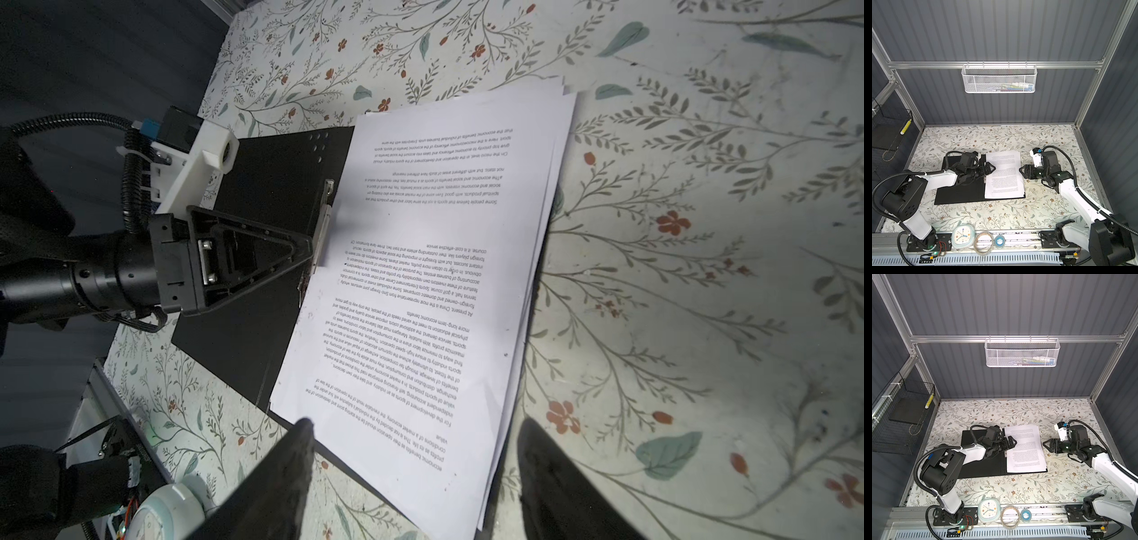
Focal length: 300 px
<question>how far ahead along the gripper direction is the files near x=444, y=256
A rough figure will do.</question>
<answer>0.16 meters</answer>
<question>Operator check: the files near x=444, y=256 left or right of TCP?</question>
<answer>Right</answer>
